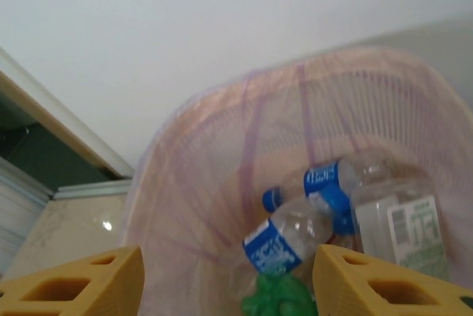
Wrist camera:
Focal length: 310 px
In image terms, to be aligned with the gripper, the bottle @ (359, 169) must travel to the left.
To line up with the gripper, the bin @ (312, 111) must be moved to the left in this image.
The bin @ (312, 111) is the target; the vertical direction the bottle needs to travel in the image is up.
